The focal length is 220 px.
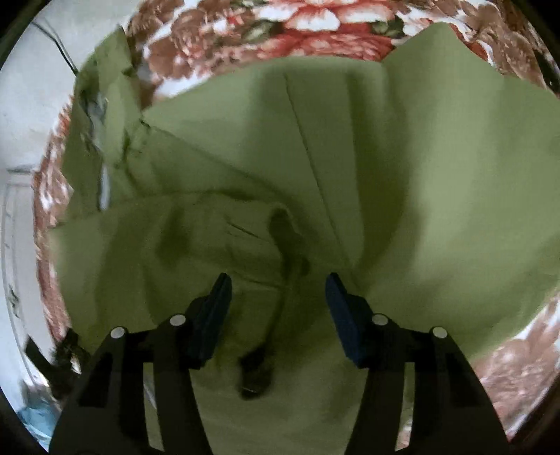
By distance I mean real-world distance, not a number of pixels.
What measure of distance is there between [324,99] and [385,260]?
4.54 inches

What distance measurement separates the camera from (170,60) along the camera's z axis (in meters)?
0.206

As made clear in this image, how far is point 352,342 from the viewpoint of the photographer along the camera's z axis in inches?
2.82

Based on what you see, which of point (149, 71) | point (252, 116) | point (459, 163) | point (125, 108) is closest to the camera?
point (459, 163)

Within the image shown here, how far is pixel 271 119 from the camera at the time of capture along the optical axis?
0.457 feet

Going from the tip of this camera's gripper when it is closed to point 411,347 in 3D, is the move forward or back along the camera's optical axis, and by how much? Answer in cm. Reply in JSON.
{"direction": "back", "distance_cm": 6.9}

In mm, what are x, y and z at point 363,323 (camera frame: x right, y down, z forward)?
(32, 38, 73)

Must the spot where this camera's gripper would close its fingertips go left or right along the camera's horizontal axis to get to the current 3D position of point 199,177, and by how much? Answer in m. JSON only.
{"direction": "left", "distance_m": 0.068}

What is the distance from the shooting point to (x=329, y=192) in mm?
130

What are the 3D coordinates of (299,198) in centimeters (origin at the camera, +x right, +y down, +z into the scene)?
(1.2, -1.8, 13.8)

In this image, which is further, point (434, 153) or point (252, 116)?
point (252, 116)

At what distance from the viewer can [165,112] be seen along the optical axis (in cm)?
18.5

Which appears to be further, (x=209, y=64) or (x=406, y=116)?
(x=209, y=64)

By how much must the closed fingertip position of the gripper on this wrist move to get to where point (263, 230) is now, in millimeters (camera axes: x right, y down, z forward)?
(-13, -34, 10)

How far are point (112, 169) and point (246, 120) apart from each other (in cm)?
19.7

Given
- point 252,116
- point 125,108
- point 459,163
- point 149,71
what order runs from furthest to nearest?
point 149,71, point 125,108, point 252,116, point 459,163

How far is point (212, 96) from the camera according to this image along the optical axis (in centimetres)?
16.1

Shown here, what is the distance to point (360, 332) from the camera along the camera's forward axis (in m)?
0.069

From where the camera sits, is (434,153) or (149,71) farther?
(149,71)

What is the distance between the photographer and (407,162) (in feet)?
0.369

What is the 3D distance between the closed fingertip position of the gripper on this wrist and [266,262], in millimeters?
20

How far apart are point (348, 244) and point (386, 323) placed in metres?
0.064

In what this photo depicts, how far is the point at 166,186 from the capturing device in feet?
0.594

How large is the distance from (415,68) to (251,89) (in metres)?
0.132

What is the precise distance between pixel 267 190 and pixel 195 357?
113 millimetres

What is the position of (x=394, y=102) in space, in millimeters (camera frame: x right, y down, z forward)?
(80, -87, 117)

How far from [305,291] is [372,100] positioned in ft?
0.468
